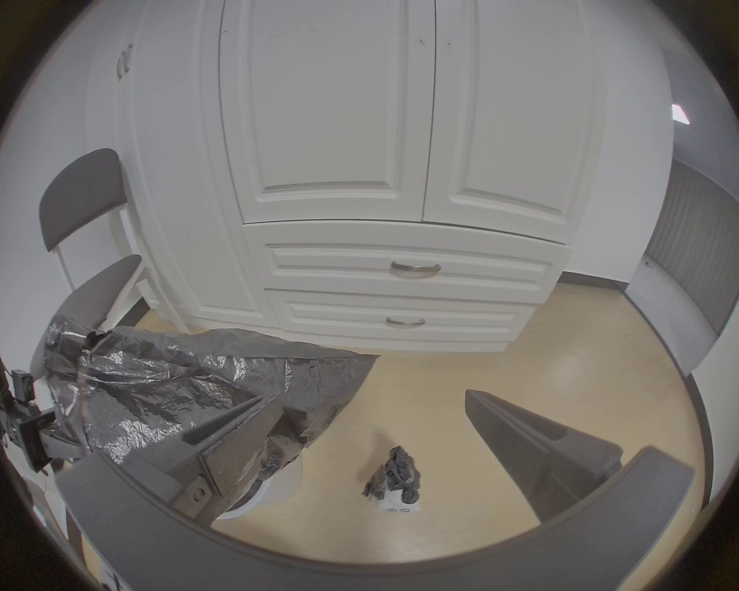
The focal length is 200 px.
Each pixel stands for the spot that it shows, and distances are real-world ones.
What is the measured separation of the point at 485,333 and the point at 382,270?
400 millimetres

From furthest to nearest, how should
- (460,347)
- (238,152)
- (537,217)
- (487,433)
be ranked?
(460,347)
(537,217)
(238,152)
(487,433)

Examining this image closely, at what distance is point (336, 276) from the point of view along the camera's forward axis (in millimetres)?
470

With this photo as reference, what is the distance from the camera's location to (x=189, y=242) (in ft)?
1.436

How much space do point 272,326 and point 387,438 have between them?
19.57 inches

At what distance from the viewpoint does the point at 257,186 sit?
1.140 feet

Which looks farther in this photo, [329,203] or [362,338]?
[362,338]

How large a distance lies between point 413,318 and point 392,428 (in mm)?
307

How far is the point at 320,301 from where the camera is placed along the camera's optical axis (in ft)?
1.756

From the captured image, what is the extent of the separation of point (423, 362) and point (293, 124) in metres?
0.715

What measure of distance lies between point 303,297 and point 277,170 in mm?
321

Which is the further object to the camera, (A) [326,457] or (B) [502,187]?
(A) [326,457]

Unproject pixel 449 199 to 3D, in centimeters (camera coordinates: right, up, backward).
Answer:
(15.4, 18.7, -34.4)

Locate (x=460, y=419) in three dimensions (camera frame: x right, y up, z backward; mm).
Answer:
(259, -347, -480)

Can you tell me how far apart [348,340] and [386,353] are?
0.138 metres

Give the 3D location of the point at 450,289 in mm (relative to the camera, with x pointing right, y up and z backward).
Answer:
(197, 18, -463)

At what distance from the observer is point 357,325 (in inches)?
23.11

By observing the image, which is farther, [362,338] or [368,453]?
[362,338]

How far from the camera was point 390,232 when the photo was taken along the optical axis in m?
0.387

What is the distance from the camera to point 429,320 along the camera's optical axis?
54.7cm

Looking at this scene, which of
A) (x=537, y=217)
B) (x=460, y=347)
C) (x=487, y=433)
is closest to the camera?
(x=487, y=433)

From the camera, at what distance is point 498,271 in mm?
412

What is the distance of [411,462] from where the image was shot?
300 millimetres
